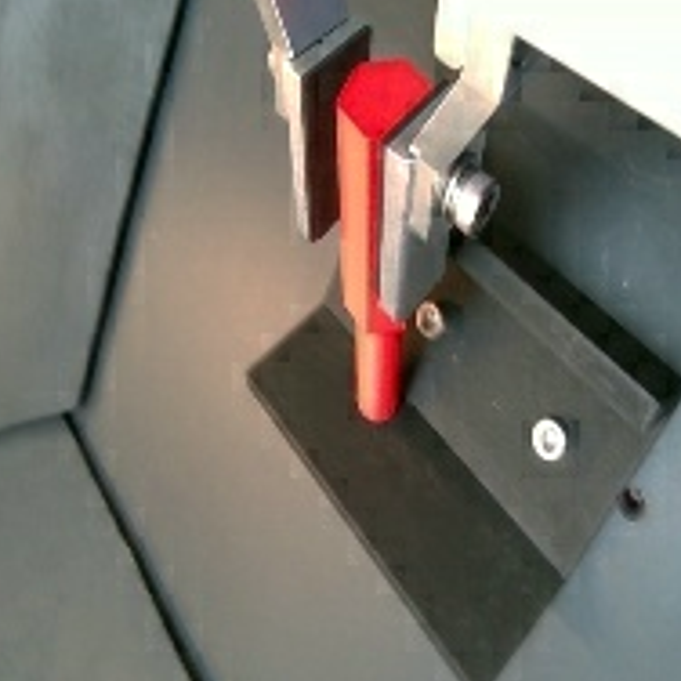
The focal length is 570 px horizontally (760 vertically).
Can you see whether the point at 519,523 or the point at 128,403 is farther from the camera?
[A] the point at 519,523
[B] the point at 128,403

[B]

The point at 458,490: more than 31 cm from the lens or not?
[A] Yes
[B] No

[B]

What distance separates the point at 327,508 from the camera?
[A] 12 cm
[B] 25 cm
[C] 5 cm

[B]

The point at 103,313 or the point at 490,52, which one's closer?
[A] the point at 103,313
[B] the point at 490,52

[B]

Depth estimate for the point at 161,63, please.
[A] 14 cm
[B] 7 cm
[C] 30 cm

[C]

